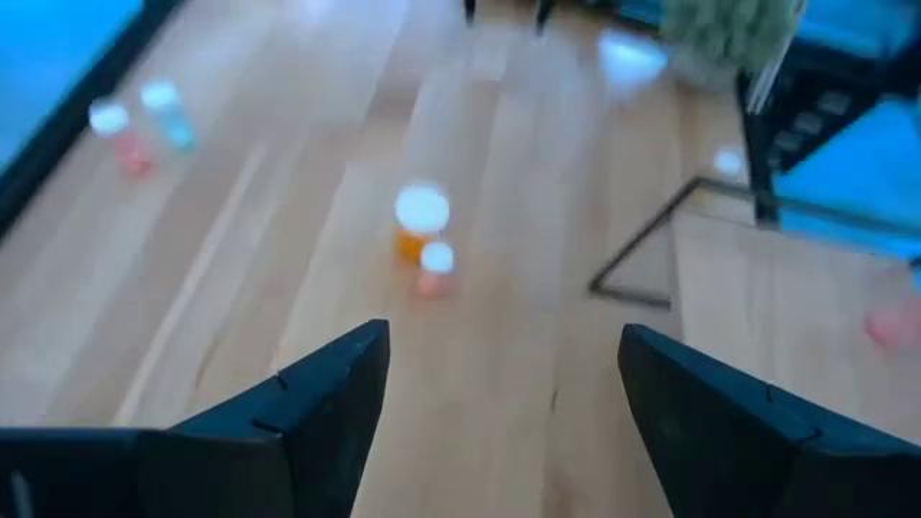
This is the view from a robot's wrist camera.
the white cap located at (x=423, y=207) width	4.6cm
